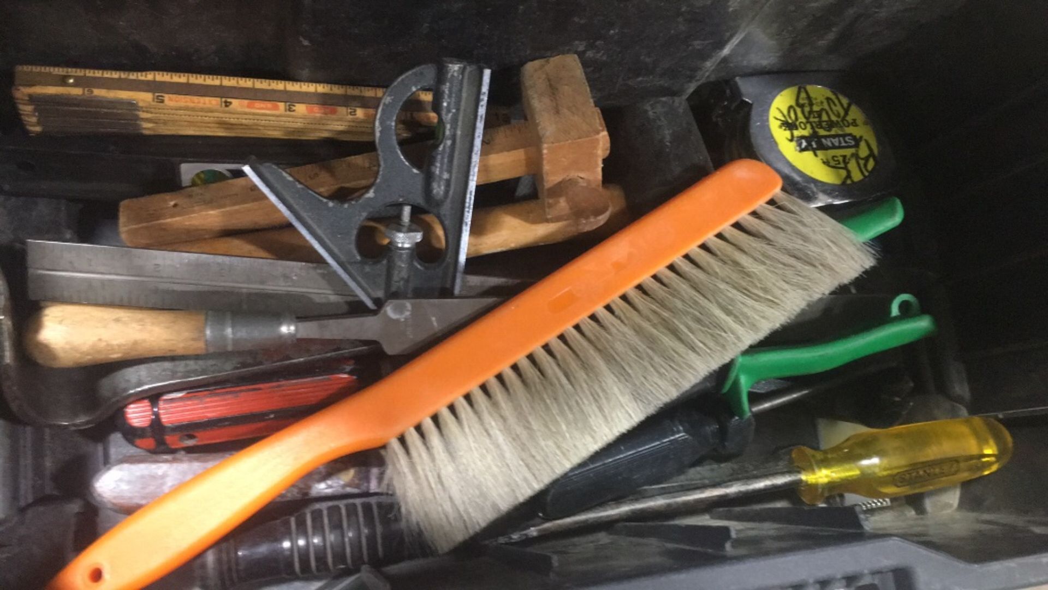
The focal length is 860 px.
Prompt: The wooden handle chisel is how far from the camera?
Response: 34.9 centimeters

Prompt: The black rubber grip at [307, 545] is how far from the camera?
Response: 37.5 centimeters

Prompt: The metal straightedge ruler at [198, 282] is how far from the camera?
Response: 35.9 centimeters

